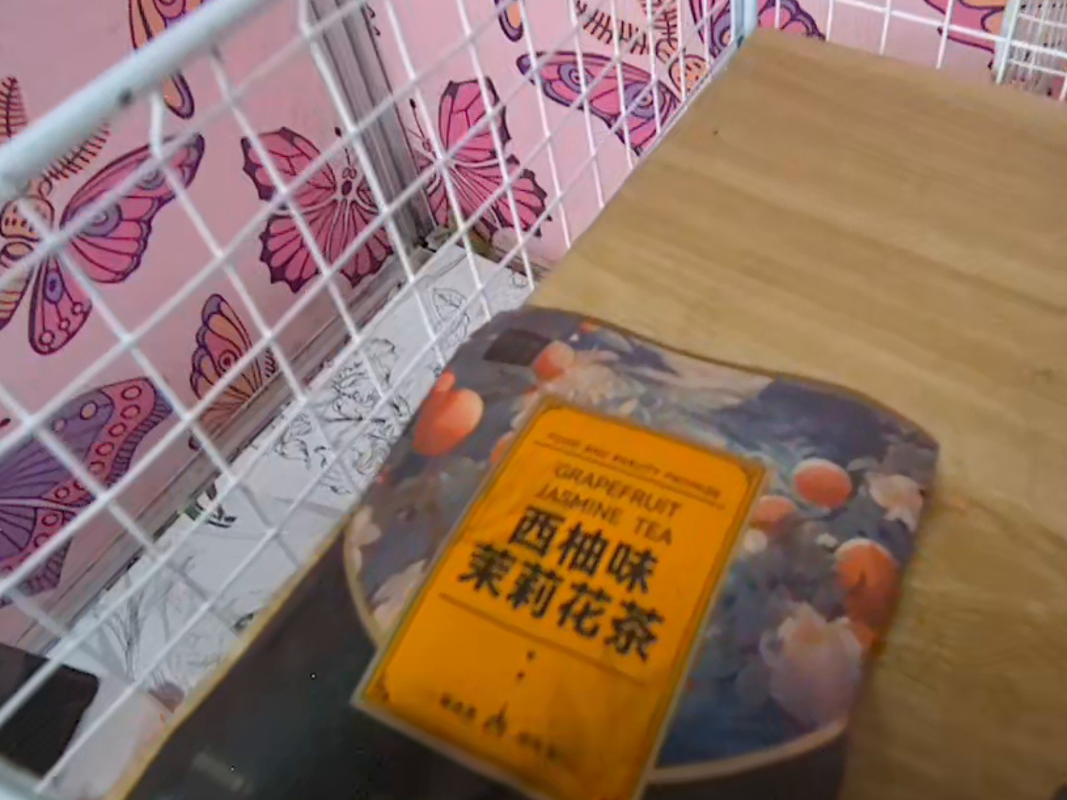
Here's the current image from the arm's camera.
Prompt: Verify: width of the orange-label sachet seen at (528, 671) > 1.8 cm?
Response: yes

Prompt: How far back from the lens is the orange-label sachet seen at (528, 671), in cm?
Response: 10.9 cm

